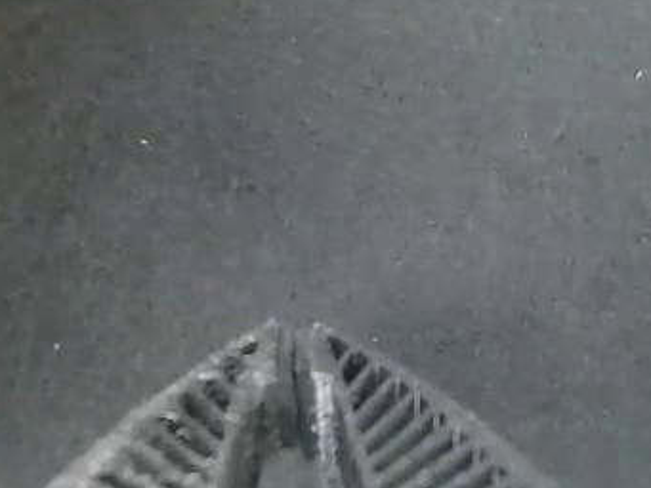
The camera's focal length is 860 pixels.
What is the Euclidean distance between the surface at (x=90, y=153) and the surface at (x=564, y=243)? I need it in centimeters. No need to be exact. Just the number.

10

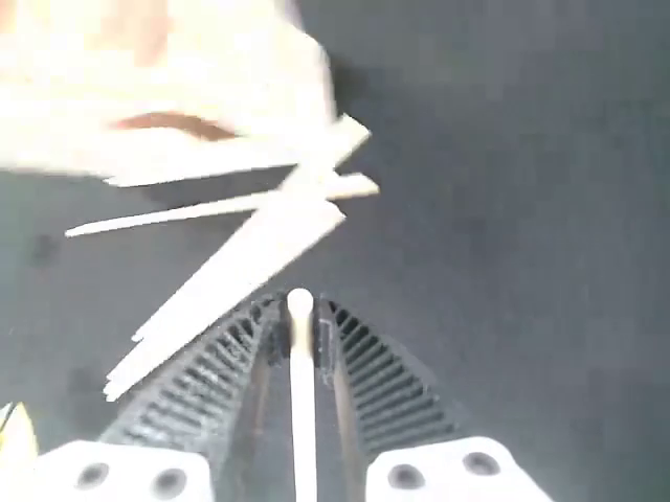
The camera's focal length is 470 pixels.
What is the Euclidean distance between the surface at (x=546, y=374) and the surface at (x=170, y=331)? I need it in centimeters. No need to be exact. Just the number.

22

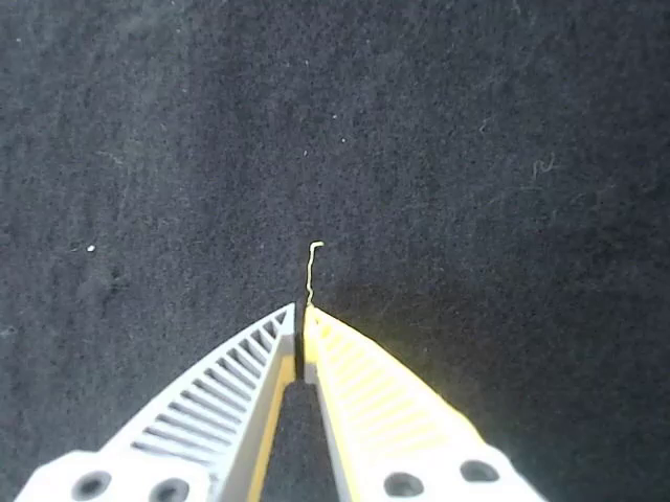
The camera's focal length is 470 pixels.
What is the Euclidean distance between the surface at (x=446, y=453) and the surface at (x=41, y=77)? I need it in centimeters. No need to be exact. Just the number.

17

